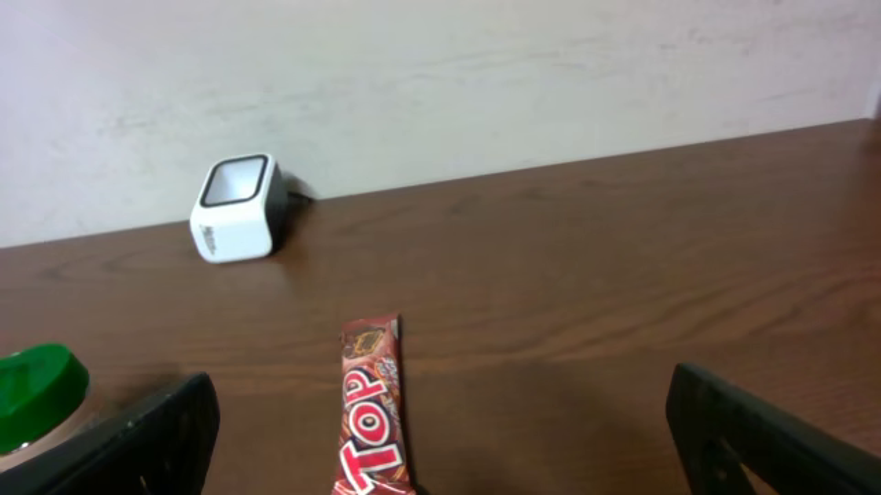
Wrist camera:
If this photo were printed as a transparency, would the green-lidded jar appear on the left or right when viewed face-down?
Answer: right
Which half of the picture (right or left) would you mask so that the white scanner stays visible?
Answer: right
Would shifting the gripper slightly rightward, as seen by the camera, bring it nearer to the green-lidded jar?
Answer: no
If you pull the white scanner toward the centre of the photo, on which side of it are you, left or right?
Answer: right
